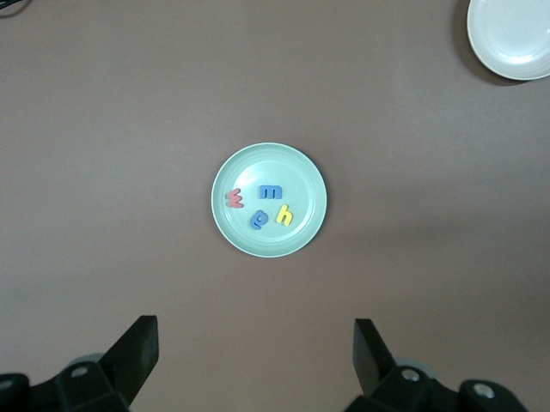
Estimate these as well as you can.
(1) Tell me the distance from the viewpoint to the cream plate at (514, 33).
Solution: Roughly 54.9 cm
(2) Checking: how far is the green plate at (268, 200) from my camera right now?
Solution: Roughly 59.7 cm
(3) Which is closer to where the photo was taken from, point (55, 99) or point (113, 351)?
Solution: Point (113, 351)
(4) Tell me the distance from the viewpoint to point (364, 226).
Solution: Roughly 60.2 cm
